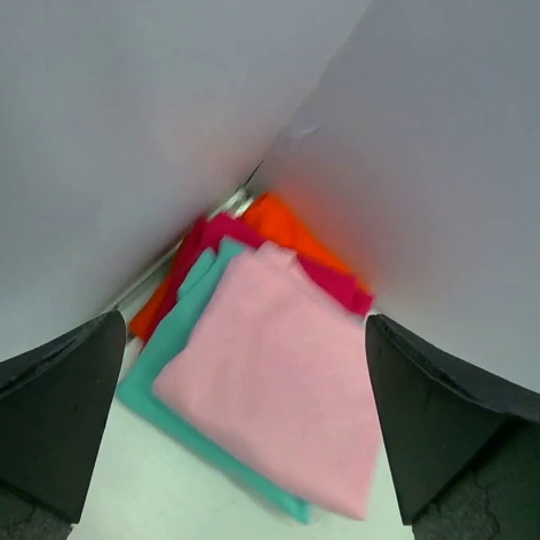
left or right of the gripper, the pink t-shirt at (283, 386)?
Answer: Right
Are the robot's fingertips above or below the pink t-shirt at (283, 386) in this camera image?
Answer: Above
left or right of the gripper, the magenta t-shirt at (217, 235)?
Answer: Left
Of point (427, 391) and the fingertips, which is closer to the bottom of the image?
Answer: Point (427, 391)
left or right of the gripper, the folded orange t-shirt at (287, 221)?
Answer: Right
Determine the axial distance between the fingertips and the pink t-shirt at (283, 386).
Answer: Around 8.0 cm
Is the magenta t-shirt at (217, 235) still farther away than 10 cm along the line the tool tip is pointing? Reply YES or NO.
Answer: YES
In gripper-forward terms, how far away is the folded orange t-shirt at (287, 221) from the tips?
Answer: Around 28.4 cm
